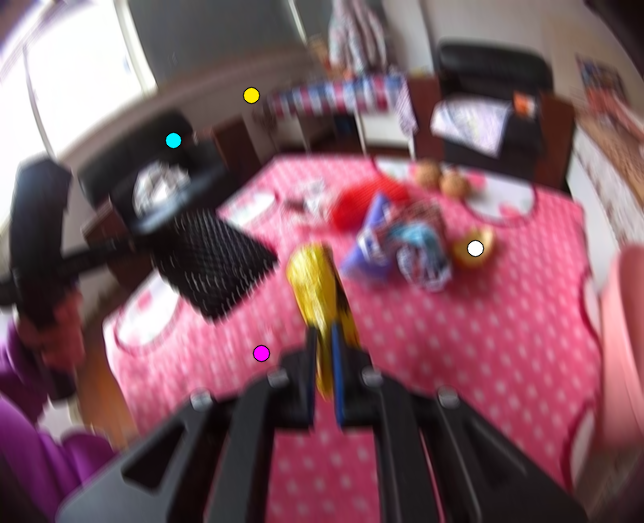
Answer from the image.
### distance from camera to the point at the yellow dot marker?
65 in.

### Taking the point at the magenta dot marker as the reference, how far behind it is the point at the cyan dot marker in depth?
39 in.

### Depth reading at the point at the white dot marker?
8 in.

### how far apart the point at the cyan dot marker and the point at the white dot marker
64 in.

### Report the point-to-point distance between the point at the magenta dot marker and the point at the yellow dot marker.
85 in.

